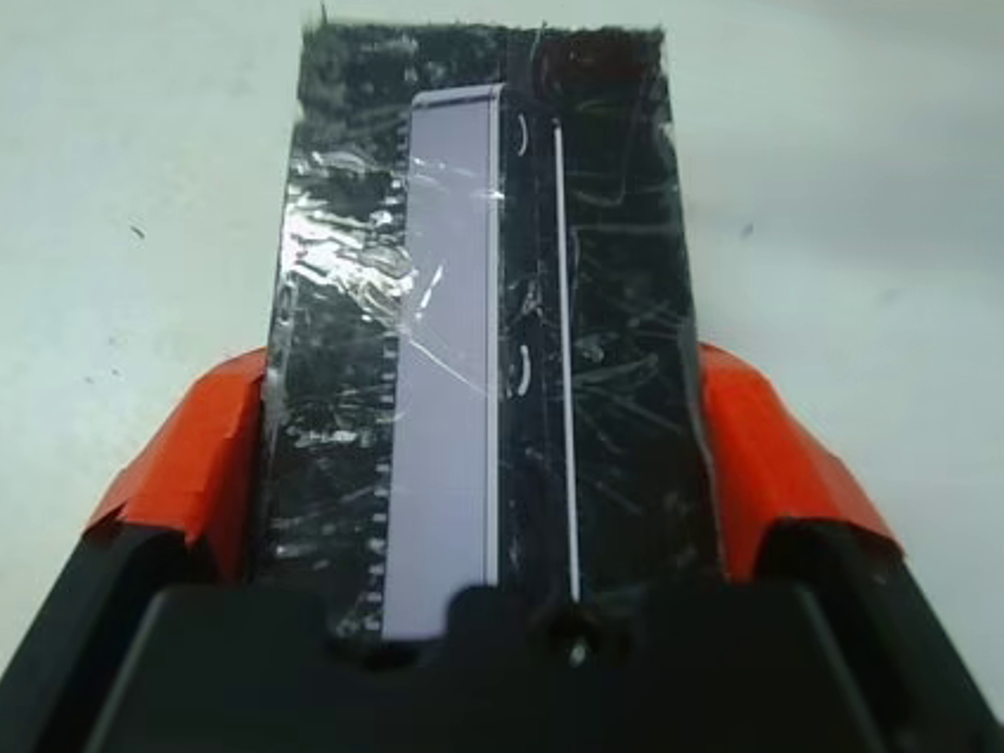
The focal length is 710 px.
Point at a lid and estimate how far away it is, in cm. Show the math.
Location: (477, 311)
Edges: (270, 331), (691, 338)
Size in the image = sqrt((691 - 270)^2 + (338 - 331)^2) = 421 px
Real size ≈ 6.3 cm
Distance from the camera = focal length * real size / size in the image = 710 * 6.3 / 421 = 10.6 cm
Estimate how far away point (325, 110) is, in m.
0.120
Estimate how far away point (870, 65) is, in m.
0.197
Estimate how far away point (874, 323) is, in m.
0.148
